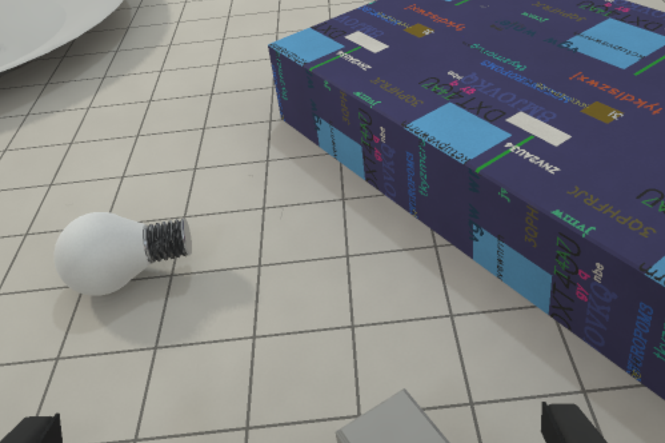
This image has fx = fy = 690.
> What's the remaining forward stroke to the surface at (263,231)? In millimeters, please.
116
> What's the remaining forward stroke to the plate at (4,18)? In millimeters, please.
332
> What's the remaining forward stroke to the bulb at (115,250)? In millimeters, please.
84
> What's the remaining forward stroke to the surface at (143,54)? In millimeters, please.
269
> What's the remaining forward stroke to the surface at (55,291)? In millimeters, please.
98
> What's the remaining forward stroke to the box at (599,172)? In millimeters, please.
67
